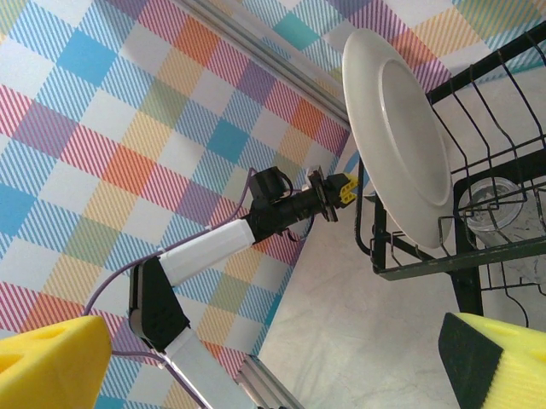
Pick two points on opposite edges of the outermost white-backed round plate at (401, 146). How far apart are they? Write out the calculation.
Actual size ≈ 18.6 cm
Edges: (361, 29), (434, 247)
Size in the image = √((434 − 361)² + (247 − 29)²) = 230 px
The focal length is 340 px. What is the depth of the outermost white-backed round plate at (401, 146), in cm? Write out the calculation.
Distance = focal length × actual size ÷ size in the image = 340 × 18.6 ÷ 230 = 27.5 cm
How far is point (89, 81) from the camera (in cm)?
70.8
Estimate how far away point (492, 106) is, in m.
0.594
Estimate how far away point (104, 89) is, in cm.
72.1
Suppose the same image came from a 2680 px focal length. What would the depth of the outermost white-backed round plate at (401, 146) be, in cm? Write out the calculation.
Distance = focal length × actual size ÷ size in the image = 2680 × 18.6 ÷ 230 = 216.7 cm
